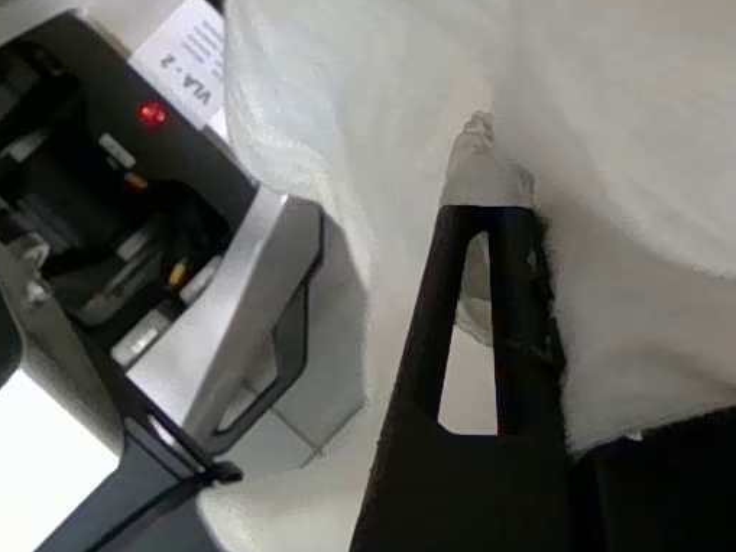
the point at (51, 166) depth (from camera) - 909 mm
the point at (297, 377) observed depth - 965 mm
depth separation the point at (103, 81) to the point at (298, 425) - 162 mm
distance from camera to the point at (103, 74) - 910 mm
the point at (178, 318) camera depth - 908 mm
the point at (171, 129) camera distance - 911 mm
